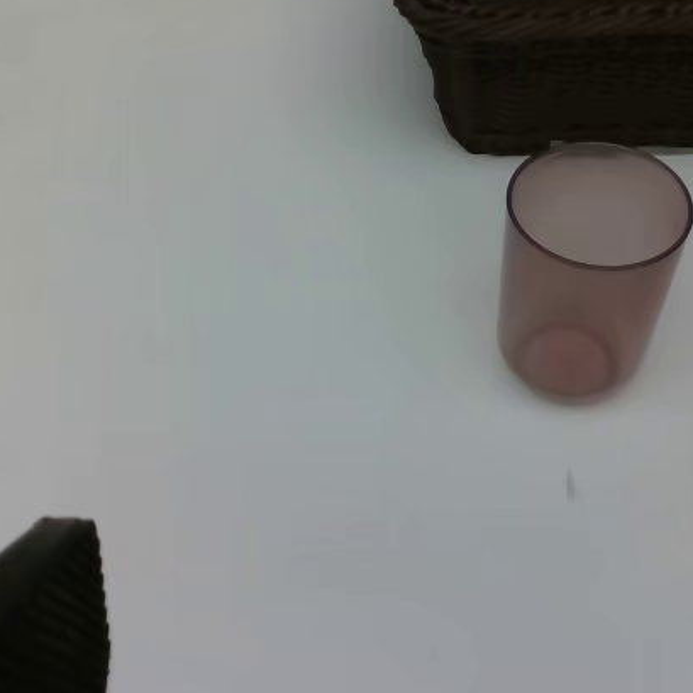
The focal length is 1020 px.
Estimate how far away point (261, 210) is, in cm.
51.3
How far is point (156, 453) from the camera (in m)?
0.423
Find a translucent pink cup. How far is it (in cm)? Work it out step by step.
Pixel: (600, 214)
Opposite edges: (585, 397), (605, 145)
Size in pixels = √((605 − 585)² + (397 − 145)²) = 253 px
Physical size ≈ 10.4 cm
Distance = focal length × physical size / size in pixels = 1020 × 10.4 / 253 = 41.9 cm
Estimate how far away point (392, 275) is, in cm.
48.6
